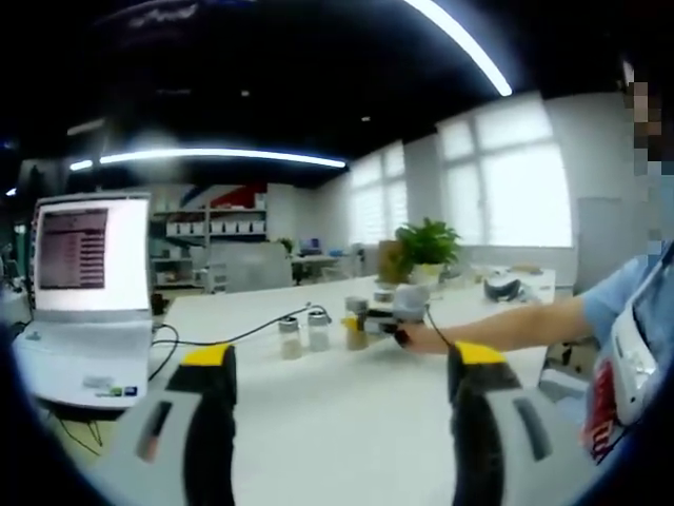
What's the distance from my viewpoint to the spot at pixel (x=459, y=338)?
1.1 feet
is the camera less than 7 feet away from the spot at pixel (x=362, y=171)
no
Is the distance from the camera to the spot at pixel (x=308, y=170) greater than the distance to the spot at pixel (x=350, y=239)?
yes
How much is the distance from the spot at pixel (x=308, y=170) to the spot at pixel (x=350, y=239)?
7.4 feet
